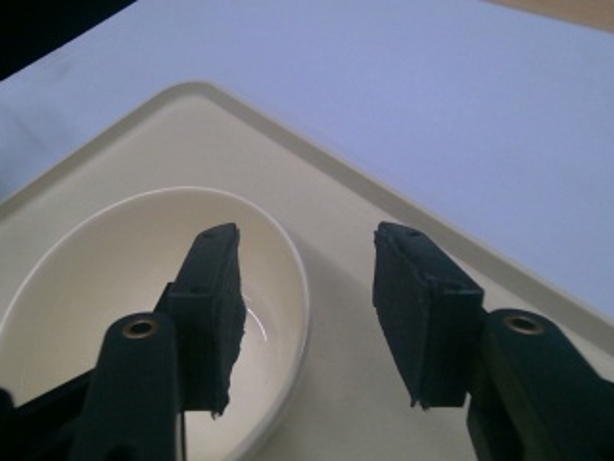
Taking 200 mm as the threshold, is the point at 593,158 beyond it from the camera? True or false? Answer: True.
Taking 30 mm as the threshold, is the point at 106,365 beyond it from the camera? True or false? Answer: True.
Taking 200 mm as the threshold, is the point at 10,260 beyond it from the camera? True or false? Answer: True.
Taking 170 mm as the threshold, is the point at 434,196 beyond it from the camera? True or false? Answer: True.
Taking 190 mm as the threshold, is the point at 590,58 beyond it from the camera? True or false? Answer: True.
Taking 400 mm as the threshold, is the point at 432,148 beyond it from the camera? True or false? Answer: False.
